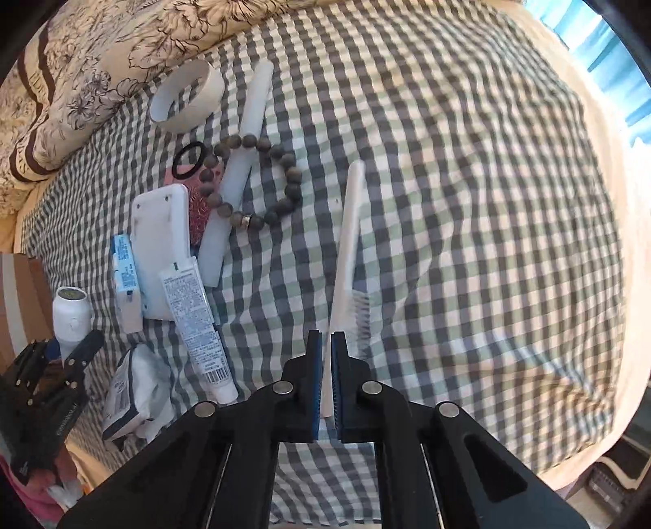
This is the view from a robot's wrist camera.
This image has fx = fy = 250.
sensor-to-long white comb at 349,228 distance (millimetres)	160
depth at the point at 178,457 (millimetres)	42
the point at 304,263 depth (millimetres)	167
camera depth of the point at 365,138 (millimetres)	162
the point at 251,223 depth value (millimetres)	176
